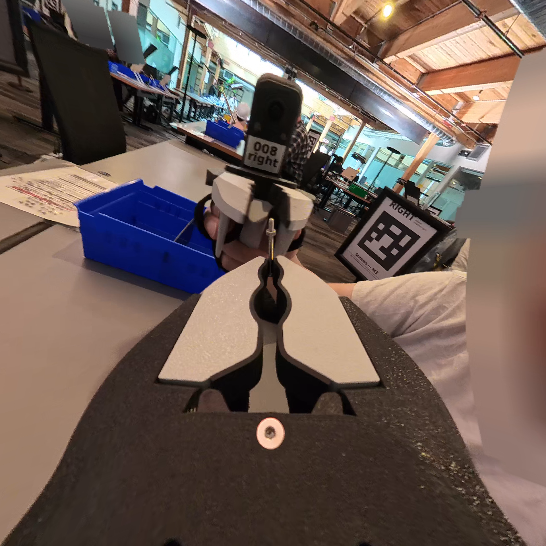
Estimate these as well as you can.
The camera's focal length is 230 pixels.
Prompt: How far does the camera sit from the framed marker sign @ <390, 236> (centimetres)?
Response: about 78.6cm

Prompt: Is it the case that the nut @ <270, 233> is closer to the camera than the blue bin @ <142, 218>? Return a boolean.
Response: true

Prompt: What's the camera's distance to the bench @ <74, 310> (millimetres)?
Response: about 321mm

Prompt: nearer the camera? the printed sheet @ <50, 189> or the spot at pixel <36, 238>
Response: the spot at pixel <36, 238>

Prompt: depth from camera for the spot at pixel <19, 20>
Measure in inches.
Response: about 22.8in

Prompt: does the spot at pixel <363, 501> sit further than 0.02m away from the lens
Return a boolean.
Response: true

